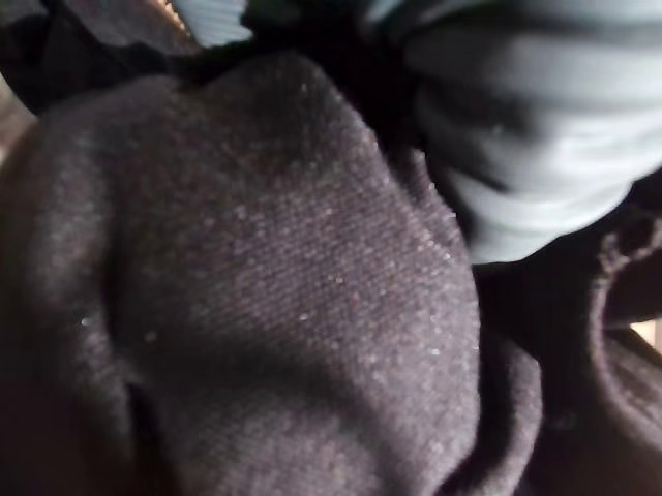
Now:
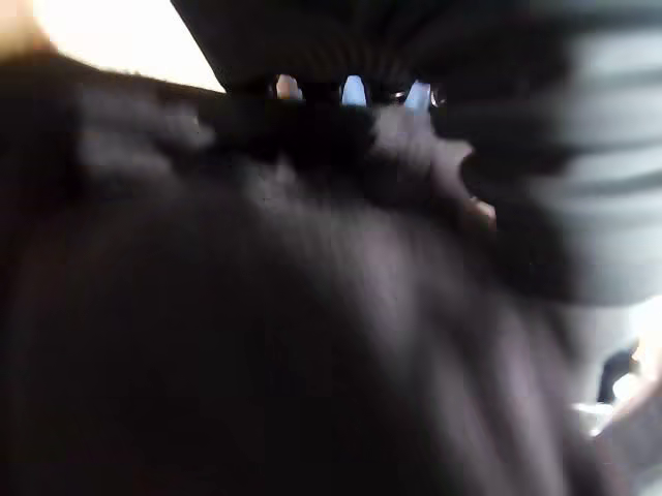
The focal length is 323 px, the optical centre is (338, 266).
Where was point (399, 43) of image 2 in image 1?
on the gripper
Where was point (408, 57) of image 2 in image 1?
on the gripper
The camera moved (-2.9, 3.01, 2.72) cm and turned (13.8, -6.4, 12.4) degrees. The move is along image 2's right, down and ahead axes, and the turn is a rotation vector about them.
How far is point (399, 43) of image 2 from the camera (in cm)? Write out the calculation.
Same point in image 1: it moves with the camera, so can't triangulate
Depth by eye ≈ 7.2 cm
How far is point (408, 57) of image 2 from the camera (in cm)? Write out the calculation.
Same point in image 1: it moves with the camera, so can't triangulate
Depth by eye ≈ 7.4 cm
